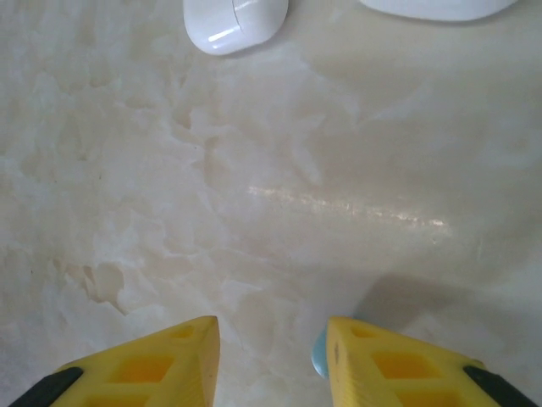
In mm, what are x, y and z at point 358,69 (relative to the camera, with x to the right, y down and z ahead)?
(30, -48, 115)

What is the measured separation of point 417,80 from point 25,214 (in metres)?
0.27

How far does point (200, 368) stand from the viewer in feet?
0.24

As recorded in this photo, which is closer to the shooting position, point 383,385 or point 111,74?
point 383,385

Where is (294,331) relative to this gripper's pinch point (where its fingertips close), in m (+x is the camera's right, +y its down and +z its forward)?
(0.008, 0.014, 0.038)

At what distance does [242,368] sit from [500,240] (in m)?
0.11

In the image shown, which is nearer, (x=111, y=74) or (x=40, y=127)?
(x=111, y=74)

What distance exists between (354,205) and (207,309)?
3.29 inches

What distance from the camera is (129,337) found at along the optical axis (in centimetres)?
18.4

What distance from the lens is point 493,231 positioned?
3.80 inches

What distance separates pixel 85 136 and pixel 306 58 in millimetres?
147

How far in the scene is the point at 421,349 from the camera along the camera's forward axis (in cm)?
7.0

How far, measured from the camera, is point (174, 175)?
0.531 feet

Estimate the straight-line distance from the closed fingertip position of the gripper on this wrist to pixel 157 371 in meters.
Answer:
0.03

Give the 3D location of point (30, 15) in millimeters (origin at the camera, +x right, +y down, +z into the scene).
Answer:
(-167, -132, 228)

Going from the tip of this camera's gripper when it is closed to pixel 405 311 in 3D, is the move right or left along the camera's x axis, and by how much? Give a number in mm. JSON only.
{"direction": "right", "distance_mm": 44}

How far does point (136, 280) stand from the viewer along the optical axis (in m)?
0.18

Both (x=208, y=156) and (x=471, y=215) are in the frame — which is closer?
(x=471, y=215)

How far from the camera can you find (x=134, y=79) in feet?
0.57

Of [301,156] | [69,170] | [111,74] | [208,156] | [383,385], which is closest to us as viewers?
[383,385]

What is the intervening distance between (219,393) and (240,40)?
0.15 meters

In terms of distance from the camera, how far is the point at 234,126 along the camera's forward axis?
5.62 inches

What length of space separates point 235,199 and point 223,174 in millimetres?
13

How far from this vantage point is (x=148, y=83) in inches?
6.68

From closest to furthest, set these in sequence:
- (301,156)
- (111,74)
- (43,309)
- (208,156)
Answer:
(301,156) → (208,156) → (111,74) → (43,309)

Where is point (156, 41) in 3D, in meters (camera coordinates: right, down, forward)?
(-0.058, -0.083, 0.166)

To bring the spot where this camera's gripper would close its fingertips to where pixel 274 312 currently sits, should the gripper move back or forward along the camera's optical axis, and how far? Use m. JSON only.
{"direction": "forward", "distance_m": 0.042}
